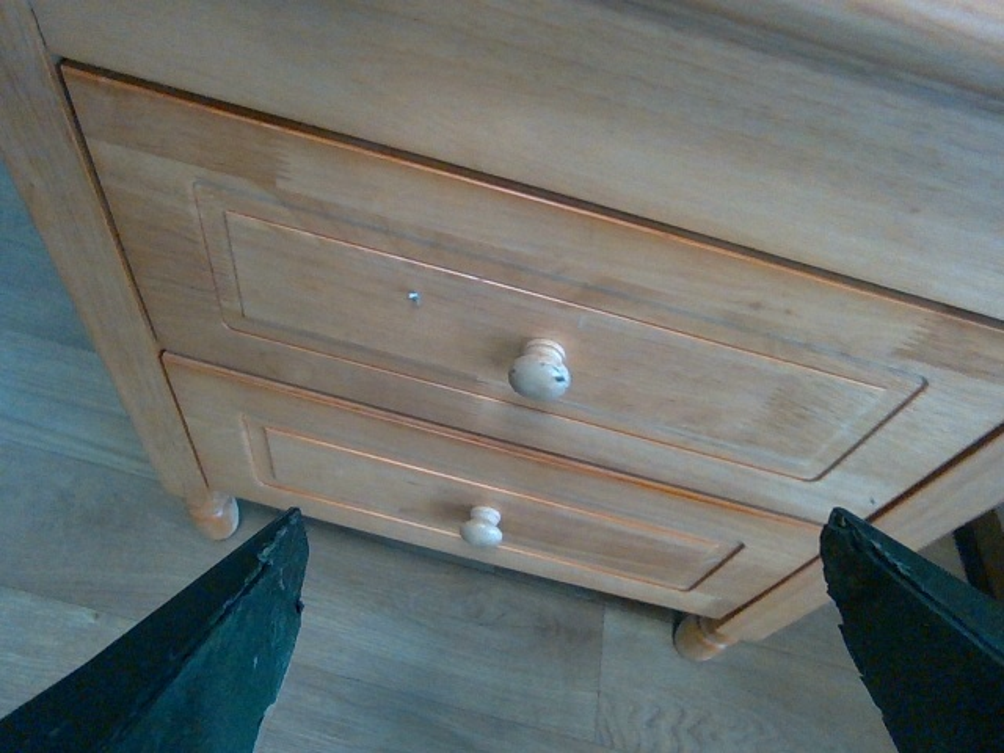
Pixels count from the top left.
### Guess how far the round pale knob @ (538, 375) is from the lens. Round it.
24 cm.

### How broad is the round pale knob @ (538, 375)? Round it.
2 cm.

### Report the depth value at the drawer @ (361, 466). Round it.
36 cm.

